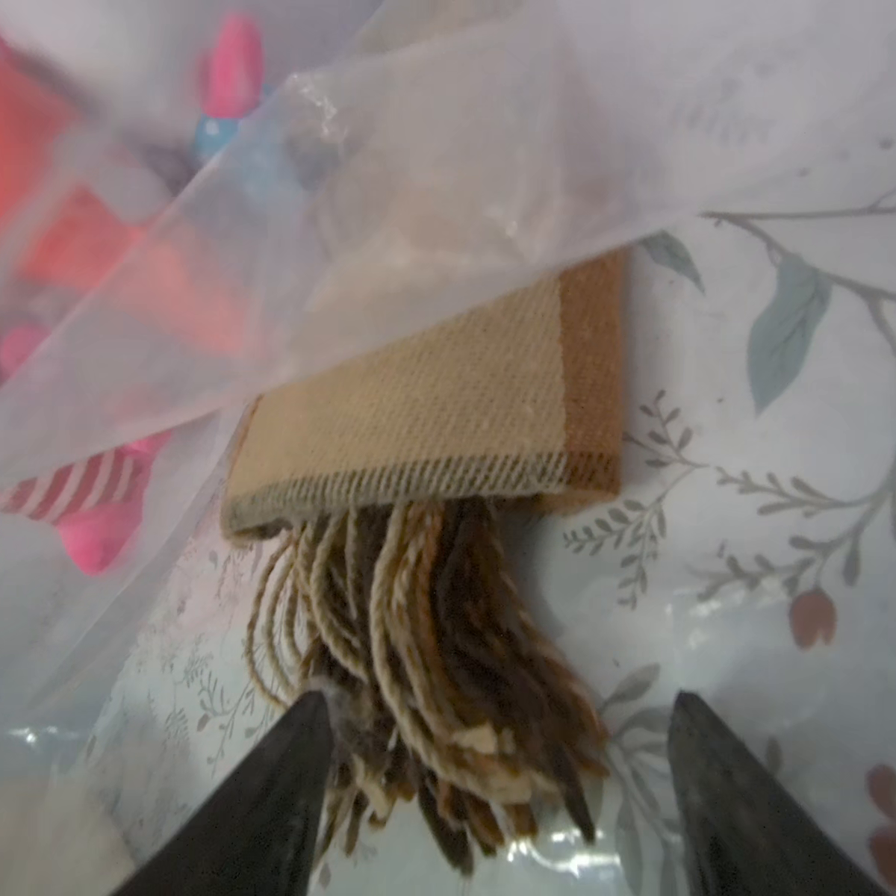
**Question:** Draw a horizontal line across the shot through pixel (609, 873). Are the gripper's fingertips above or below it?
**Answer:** Above.

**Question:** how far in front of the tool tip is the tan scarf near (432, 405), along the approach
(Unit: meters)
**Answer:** Approx. 0.056 meters.

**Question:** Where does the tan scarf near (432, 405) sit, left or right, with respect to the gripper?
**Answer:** Left!

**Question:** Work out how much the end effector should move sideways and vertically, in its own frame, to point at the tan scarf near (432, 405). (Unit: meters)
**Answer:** 0.018 meters left / 0.038 meters up.

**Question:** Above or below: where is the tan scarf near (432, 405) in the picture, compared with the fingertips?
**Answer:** Above.

